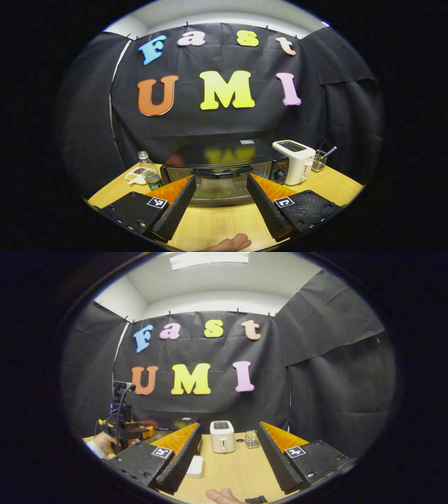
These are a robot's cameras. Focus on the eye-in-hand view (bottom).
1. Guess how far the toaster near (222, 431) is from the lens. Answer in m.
0.558 m
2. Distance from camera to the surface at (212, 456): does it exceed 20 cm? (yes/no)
Yes
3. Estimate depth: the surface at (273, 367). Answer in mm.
1013 mm
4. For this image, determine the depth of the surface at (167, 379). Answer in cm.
93.9 cm
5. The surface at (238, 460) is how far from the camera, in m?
0.454 m
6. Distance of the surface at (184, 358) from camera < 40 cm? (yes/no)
No
